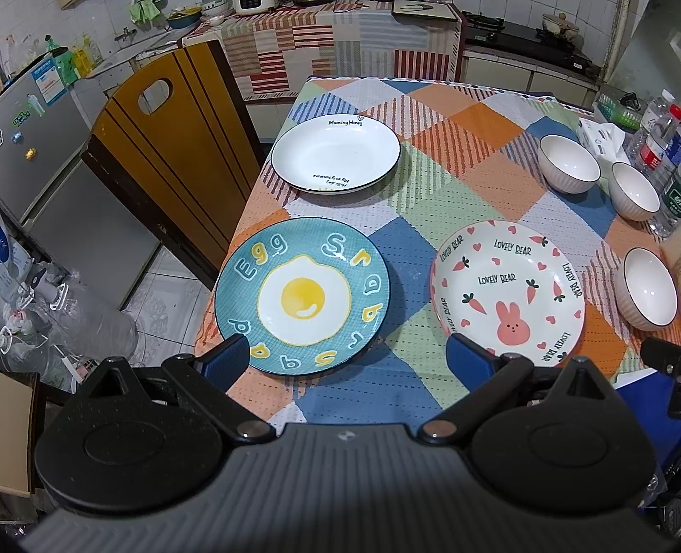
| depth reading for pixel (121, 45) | 1468 mm. |
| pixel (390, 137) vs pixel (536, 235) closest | Pixel (536, 235). |
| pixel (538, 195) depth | 443 mm. |
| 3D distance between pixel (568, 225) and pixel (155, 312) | 1507 mm. |
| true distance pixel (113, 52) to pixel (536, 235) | 2744 mm. |
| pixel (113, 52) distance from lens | 1485 mm. |
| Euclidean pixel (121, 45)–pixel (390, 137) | 2419 mm. |
